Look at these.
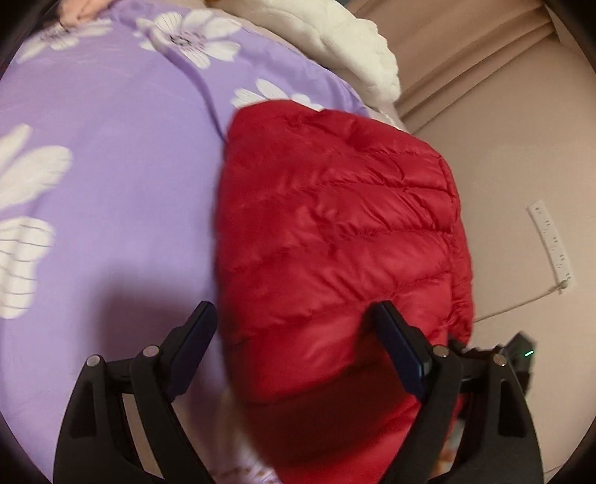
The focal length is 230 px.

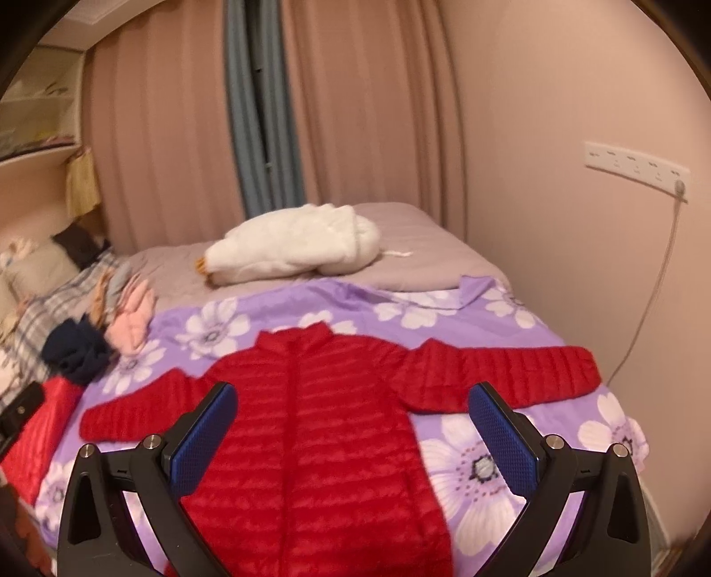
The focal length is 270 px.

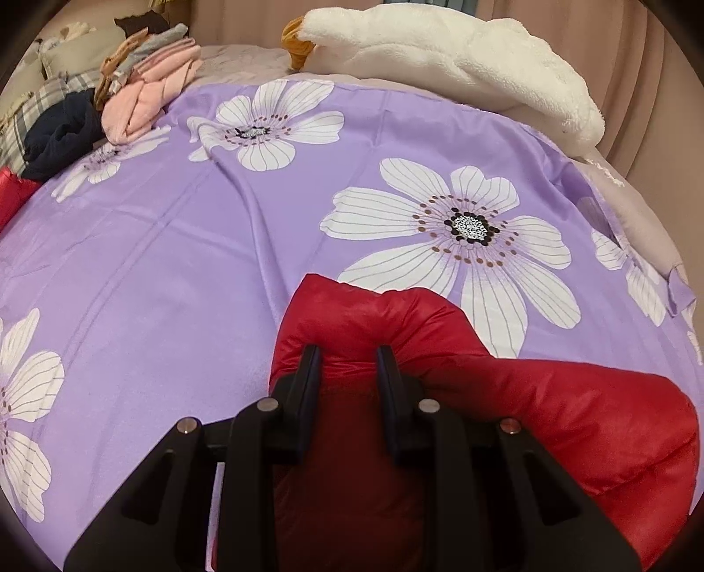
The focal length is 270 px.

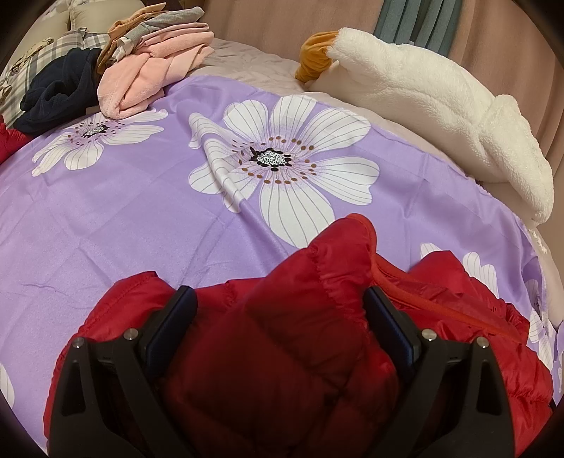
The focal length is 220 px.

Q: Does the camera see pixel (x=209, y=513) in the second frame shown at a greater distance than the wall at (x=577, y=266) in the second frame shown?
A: No
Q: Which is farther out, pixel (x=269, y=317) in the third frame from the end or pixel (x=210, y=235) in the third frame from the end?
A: It's pixel (x=210, y=235) in the third frame from the end.
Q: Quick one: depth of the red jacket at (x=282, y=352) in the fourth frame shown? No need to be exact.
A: 0.09 metres from the camera.
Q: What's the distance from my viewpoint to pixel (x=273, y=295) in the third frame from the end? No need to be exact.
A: Somewhere near 0.75 metres.
